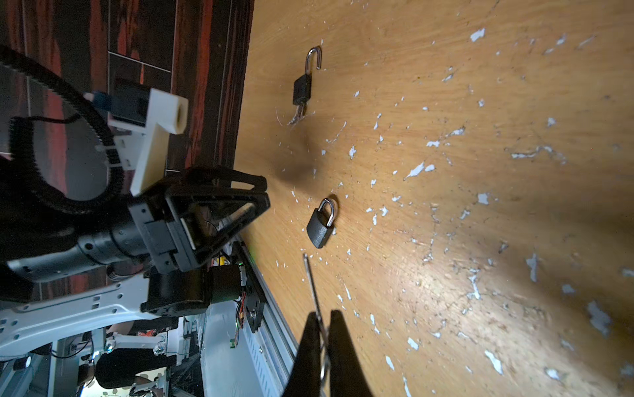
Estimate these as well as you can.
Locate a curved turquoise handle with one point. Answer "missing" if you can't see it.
missing

Now find how far point x=344, y=37 is from point x=196, y=65. Use centimeters.
49.7 cm

Need depth of point x=547, y=331 from the camera. Use centimeters.
10.3 cm

